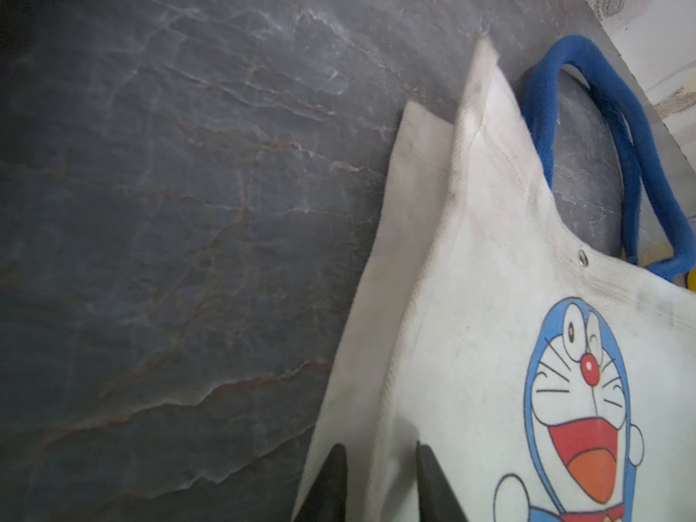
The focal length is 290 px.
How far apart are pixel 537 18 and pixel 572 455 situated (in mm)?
272

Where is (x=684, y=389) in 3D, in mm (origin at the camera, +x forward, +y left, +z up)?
(180, -234, -84)

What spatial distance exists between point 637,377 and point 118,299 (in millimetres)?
269

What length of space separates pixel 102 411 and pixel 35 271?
0.115ft

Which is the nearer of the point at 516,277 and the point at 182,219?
the point at 182,219

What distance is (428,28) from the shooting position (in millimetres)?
142

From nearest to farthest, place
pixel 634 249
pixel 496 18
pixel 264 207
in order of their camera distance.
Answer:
pixel 264 207 < pixel 496 18 < pixel 634 249

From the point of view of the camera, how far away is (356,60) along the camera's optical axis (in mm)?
121

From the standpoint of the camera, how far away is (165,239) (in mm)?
88

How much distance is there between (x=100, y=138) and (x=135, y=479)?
8.3 cm

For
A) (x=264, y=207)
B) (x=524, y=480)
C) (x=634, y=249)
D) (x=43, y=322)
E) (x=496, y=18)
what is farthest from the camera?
(x=634, y=249)

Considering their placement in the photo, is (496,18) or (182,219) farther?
(496,18)

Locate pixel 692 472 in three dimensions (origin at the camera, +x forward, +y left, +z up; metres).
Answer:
(0.171, -0.228, -0.131)

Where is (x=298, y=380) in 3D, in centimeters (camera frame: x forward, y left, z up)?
(9.9, 1.6, -3.7)

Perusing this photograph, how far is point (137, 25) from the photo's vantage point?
0.294ft

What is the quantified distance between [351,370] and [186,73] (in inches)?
4.09

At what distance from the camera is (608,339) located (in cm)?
16.2

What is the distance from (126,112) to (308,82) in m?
0.057

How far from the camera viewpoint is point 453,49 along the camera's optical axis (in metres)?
0.149

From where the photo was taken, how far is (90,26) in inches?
3.35

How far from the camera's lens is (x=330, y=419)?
10.1 cm

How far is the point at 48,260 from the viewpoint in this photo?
77 millimetres
